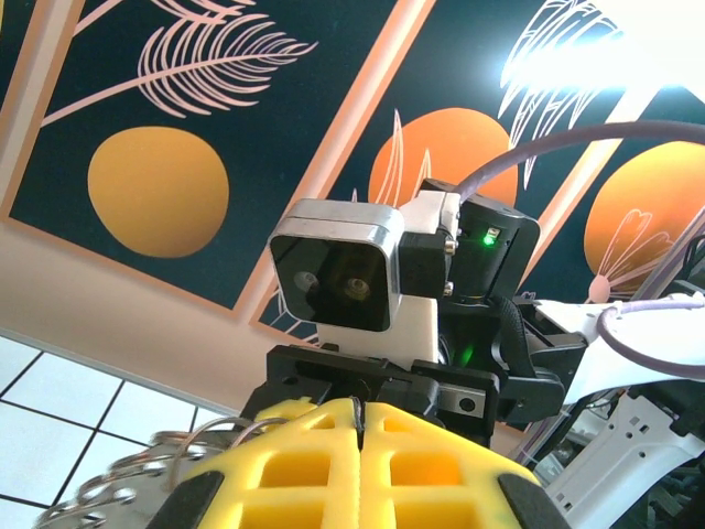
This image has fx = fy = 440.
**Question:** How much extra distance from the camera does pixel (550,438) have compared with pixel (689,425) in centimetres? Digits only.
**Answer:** 41.0

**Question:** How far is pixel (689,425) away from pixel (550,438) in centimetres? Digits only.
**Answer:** 45.0

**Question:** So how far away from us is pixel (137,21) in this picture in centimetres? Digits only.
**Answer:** 50.2

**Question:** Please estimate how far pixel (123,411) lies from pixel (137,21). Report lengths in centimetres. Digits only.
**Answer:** 46.0

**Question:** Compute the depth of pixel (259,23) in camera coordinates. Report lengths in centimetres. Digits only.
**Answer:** 52.2

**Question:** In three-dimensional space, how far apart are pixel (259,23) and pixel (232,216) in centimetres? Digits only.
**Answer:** 24.3

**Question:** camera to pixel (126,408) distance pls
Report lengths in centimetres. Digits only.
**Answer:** 52.7

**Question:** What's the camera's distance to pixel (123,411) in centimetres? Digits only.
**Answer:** 52.0

